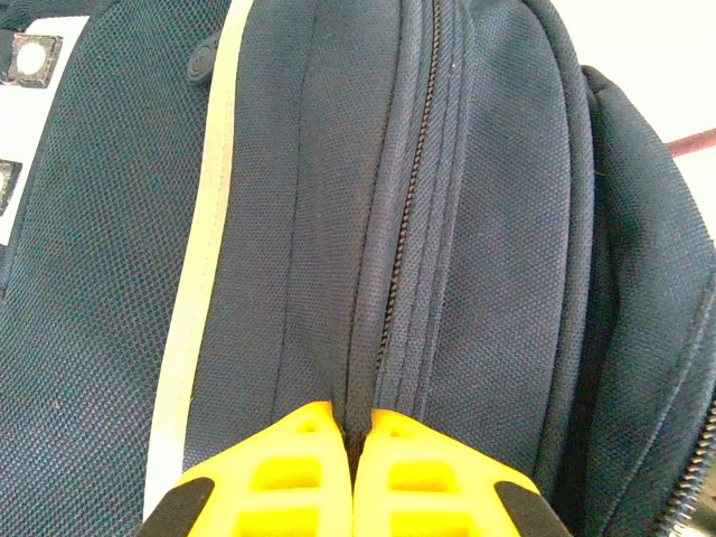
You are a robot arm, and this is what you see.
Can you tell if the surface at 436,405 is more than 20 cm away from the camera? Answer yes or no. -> No.
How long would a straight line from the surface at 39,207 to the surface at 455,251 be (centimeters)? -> 13.3 cm.
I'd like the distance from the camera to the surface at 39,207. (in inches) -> 5.6 in.
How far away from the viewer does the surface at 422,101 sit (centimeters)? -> 9.8 cm.
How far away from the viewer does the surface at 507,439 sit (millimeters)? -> 99 mm.
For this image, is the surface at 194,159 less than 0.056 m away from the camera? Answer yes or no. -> No.
